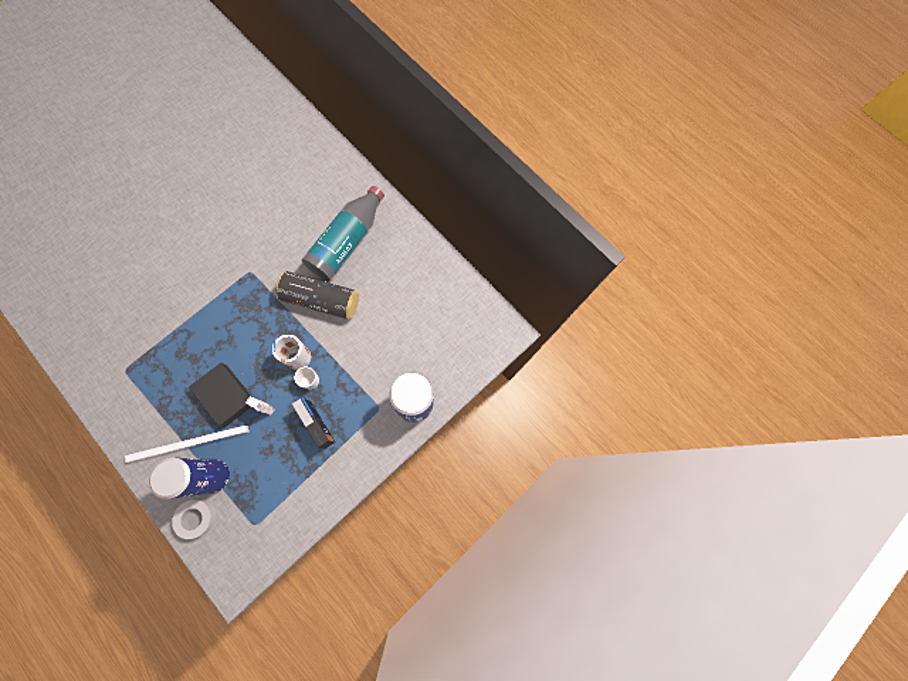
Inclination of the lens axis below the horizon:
74 degrees
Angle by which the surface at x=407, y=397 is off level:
0 degrees
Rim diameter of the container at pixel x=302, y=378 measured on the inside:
3.2 centimeters
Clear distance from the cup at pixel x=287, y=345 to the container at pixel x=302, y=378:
0.8 centimeters
